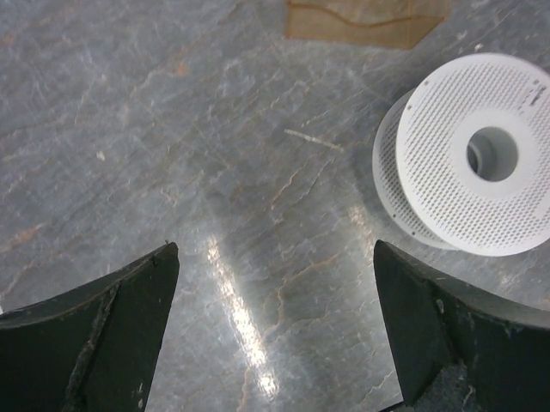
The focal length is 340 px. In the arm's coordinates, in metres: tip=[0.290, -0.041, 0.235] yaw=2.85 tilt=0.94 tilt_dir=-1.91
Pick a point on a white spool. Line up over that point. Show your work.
White spool: at (499, 149)
Going straight down, the gripper lands at: (266, 239)
Gap right in the image ~ 0.243 m
Gap up in the image ~ 0.091 m
Image right, in the arm's axes = (cos(yaw), sin(yaw)) = (cos(2.85), sin(2.85)) = (-0.958, 0.287)
Image up, in the arm's axes = (-sin(yaw), cos(yaw)) = (-0.287, -0.958)
Move = gap right * image right + gap up * image up = 0.243 * (-0.958, 0.287) + 0.091 * (-0.287, -0.958) = (-0.259, -0.017) m
New position = tip + move = (0.290, -0.041) + (-0.259, -0.017) = (0.031, -0.058) m
Distance to move = sqrt((-0.259)**2 + (-0.017)**2) = 0.260 m
Lined up before moving (within 0.02 m)? 0.260 >= 0.02, so no
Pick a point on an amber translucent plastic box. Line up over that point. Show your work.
Amber translucent plastic box: at (392, 23)
Going straight down, the gripper lands at: (266, 239)
Gap right in the image ~ 0.127 m
Gap up in the image ~ 0.217 m
Image right, in the arm's axes = (cos(yaw), sin(yaw)) = (cos(2.85), sin(2.85)) = (-0.958, 0.287)
Image up, in the arm's axes = (-sin(yaw), cos(yaw)) = (-0.287, -0.958)
Move = gap right * image right + gap up * image up = 0.127 * (-0.958, 0.287) + 0.217 * (-0.287, -0.958) = (-0.184, -0.171) m
New position = tip + move = (0.290, -0.041) + (-0.184, -0.171) = (0.106, -0.212) m
Distance to move = sqrt((-0.184)**2 + (-0.171)**2) = 0.251 m
Lined up before moving (within 0.02 m)? 0.251 >= 0.02, so no
